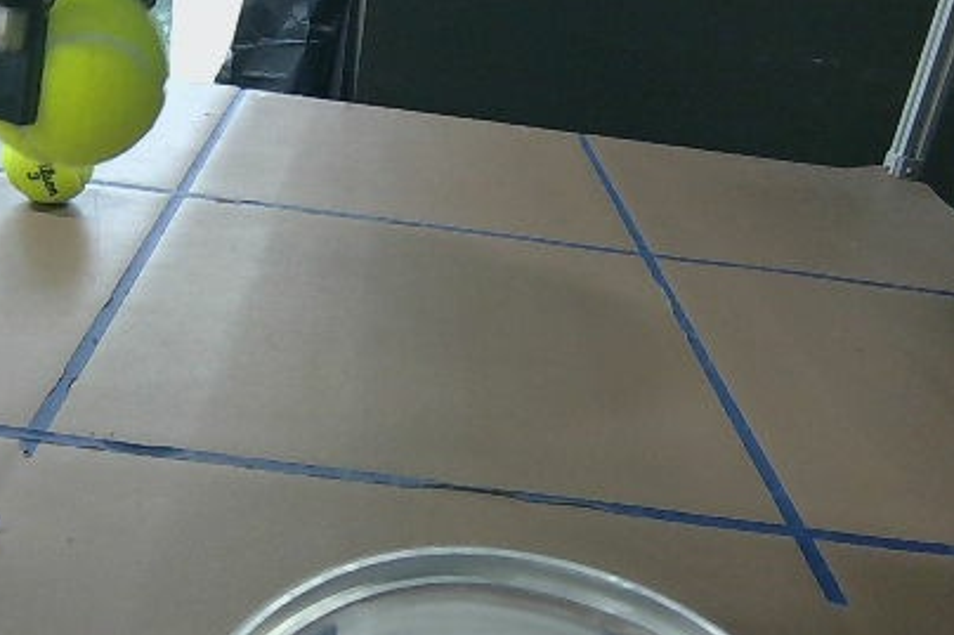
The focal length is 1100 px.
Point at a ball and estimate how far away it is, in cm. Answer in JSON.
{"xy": [43, 190], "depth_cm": 84.0}
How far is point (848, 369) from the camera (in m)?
0.77
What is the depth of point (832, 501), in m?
0.60
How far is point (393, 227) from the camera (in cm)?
92.1
